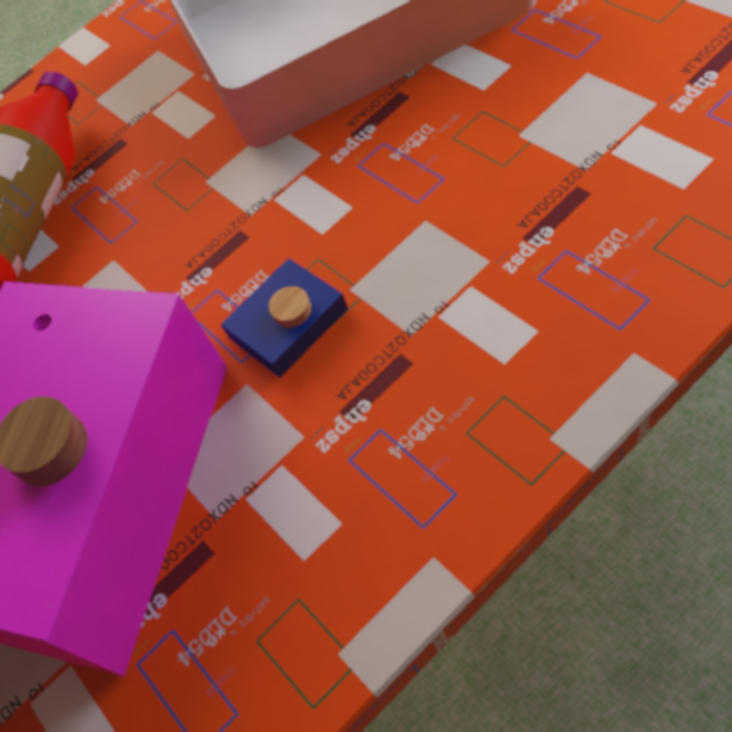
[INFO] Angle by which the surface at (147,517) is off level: 90 degrees
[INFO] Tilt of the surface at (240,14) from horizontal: 0 degrees
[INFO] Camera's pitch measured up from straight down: 32 degrees
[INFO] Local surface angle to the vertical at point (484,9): 0 degrees
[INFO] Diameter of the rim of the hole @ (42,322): 0.01m
